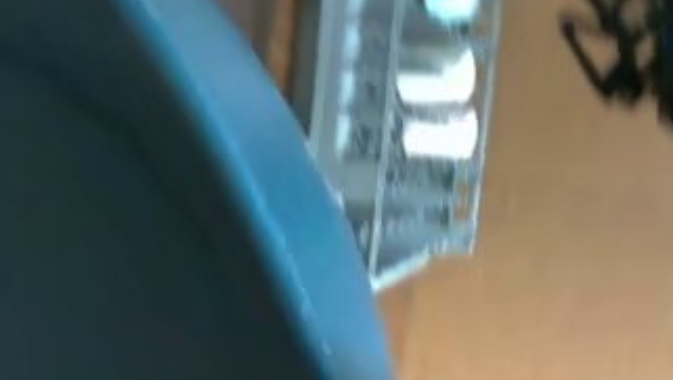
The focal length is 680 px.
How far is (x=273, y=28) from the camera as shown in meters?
0.60

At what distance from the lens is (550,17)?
1.11m

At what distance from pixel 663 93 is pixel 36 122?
512 mm

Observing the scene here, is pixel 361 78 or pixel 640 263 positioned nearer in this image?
pixel 361 78

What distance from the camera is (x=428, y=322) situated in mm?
1154

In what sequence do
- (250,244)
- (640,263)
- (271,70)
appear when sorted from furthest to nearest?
(640,263)
(271,70)
(250,244)

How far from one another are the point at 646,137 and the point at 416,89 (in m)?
0.45

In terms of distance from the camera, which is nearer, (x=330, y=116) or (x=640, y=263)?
(x=330, y=116)

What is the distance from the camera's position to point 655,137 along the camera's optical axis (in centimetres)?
104.7

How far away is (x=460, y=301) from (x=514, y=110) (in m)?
0.33

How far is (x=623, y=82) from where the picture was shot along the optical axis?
0.56 meters

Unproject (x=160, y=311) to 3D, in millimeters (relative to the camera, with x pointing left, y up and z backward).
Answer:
(32, -22, -126)

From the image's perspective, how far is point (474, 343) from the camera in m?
1.13

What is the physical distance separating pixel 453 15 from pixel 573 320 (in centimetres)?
52.9

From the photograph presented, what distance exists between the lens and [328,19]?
609 millimetres

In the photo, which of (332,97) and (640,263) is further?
(640,263)

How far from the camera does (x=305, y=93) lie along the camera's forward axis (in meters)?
0.63

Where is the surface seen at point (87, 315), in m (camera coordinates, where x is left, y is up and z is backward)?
(0.047, -0.024, -0.133)

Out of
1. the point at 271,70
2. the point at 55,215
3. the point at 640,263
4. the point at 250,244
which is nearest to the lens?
the point at 250,244

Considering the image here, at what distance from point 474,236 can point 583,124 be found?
0.836 ft

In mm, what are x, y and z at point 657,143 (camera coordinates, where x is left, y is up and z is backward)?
(-510, 74, -1045)

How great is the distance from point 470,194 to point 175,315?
93.4cm

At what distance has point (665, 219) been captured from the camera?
1035mm
